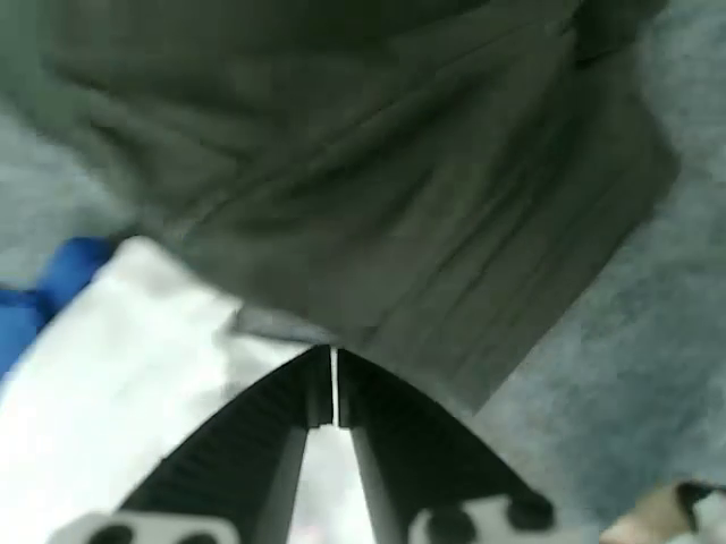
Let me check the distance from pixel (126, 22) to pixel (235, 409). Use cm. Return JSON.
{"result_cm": 14.9}
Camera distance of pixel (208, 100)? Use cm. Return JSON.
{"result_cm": 18.4}
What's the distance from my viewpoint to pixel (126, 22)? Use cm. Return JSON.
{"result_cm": 18.0}
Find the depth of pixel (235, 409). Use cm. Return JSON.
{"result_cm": 10.6}
